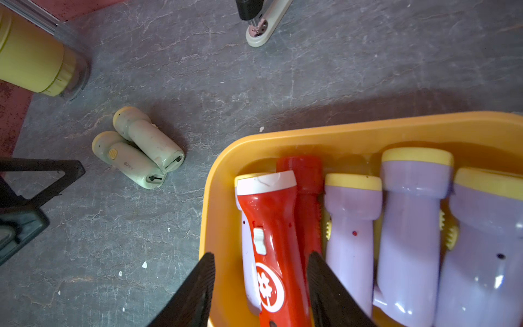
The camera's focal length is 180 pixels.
Prompt: fingertip offset to the orange storage box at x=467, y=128 in gripper frame?
Response: 13.7 cm to the right; 5.2 cm up; 5.5 cm forward

